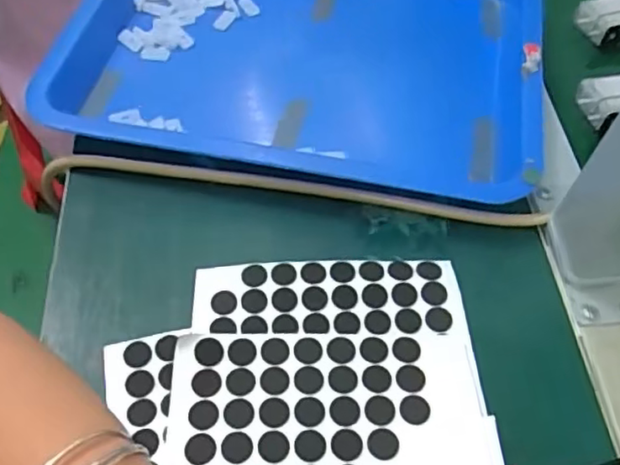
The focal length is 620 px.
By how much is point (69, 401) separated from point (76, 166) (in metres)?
0.177

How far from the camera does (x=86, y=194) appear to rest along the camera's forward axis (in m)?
0.401

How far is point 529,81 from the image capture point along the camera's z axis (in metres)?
0.425

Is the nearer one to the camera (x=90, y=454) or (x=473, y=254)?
(x=90, y=454)

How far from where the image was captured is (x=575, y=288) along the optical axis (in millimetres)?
363

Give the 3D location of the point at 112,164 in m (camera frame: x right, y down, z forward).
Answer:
(-0.127, -0.043, 0.401)

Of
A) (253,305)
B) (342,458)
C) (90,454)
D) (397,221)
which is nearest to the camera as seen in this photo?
(90,454)

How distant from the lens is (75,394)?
284 mm

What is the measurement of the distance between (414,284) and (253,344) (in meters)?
0.100

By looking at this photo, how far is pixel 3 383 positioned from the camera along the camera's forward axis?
27.3 cm

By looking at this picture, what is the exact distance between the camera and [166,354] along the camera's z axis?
33.8 cm

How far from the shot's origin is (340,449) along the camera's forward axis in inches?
11.34

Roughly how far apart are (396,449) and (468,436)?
0.035 metres

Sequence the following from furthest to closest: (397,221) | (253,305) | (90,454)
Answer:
(397,221), (253,305), (90,454)

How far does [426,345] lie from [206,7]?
1.075 feet

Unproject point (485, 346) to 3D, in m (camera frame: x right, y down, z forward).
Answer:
(0.097, 0.064, 0.344)

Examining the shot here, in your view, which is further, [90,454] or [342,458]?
[342,458]

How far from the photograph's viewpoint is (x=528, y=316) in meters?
0.347

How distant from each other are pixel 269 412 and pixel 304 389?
2.1 centimetres

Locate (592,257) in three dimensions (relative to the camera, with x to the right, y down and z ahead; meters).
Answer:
(0.152, 0.014, 0.333)

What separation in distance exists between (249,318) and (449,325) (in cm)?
11.1

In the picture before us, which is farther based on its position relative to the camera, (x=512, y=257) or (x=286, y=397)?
(x=512, y=257)

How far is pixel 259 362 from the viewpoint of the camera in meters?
0.316
